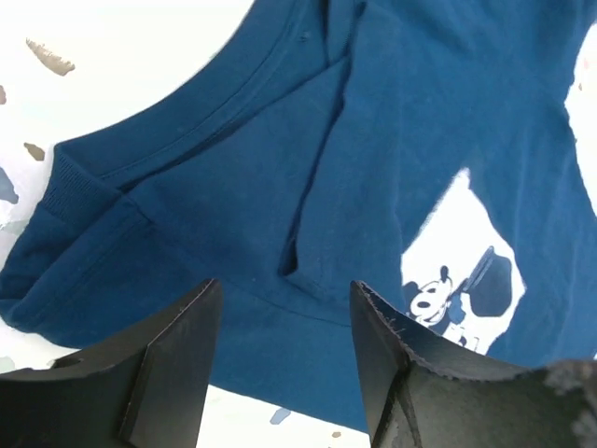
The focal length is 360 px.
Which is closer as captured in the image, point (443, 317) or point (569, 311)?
point (443, 317)

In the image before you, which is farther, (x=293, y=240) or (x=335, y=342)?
(x=335, y=342)

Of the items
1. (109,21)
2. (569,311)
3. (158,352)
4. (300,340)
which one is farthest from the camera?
(569,311)

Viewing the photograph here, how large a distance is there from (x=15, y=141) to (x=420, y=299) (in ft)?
0.857

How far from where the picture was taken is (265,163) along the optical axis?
0.615ft

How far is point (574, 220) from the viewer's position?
386 millimetres

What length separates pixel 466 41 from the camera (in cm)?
24.3

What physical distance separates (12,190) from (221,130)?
0.088 m

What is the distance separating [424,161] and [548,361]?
0.344 meters

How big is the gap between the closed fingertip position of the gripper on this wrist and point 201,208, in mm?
59

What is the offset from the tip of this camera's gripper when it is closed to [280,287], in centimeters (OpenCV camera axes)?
(-0.6, 1.1, 6.1)

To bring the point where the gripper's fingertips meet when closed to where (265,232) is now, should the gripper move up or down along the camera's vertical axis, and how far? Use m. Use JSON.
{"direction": "up", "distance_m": 0.021}

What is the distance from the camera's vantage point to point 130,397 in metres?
0.068

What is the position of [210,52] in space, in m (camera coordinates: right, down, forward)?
(-0.043, -0.080, 0.166)

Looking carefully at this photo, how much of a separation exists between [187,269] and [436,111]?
188mm

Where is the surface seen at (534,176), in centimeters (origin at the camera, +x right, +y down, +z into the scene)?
(20.6, -4.5, 32.4)

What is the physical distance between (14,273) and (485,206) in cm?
30.9

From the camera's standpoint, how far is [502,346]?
0.365 m

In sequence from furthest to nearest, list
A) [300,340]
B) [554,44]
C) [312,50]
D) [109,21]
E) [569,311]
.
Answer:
[569,311], [554,44], [300,340], [312,50], [109,21]

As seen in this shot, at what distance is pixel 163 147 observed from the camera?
0.536 feet

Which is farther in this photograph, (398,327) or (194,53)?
(194,53)

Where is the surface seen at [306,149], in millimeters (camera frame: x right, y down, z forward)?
(1, -42, 199)

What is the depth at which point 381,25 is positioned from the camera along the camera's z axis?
0.667 feet

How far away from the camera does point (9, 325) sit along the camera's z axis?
140 mm

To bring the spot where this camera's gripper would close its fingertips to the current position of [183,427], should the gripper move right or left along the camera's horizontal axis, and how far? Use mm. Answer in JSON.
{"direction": "left", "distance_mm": 25}

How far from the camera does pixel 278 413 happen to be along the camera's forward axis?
236 millimetres

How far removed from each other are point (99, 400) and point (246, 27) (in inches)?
6.58
